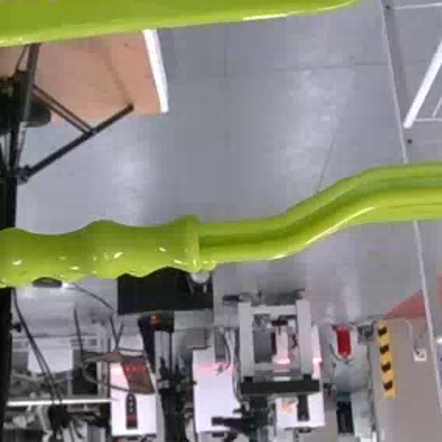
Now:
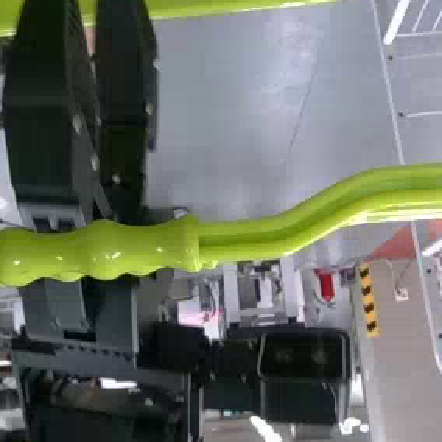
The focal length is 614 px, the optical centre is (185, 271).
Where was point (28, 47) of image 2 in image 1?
moved
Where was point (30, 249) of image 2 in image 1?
moved
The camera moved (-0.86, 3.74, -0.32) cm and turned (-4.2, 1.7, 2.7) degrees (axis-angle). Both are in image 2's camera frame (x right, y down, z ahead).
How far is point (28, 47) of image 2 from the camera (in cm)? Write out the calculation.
In image 1: it moved, so can't triangulate
Depth by eye: about 16.1 cm
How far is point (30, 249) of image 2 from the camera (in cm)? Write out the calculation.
In image 1: it moved, so can't triangulate
Depth by eye: about 15.2 cm
